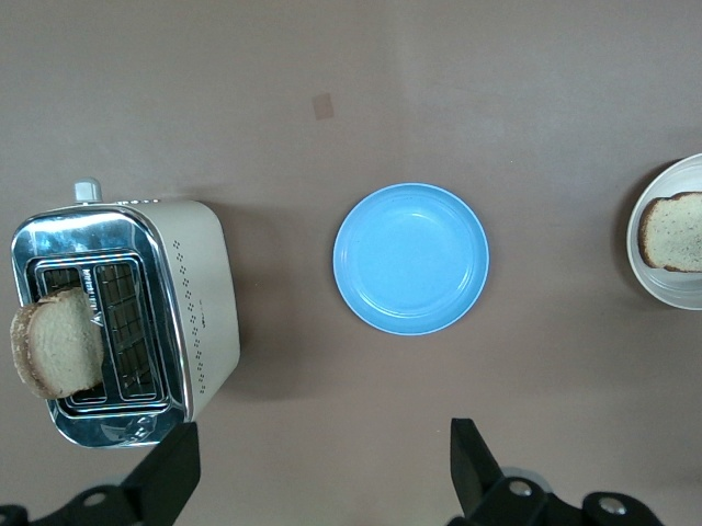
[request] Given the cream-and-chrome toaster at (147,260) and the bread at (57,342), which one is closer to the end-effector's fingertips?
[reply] The cream-and-chrome toaster.
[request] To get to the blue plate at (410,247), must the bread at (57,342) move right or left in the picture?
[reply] Right.
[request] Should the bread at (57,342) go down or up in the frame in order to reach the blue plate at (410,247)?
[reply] Up.
